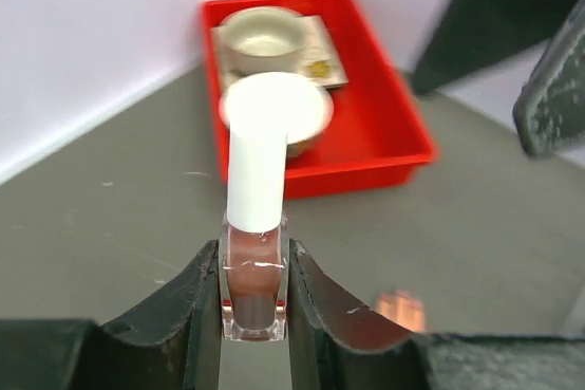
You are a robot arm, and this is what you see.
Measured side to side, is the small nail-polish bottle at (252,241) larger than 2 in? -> No.
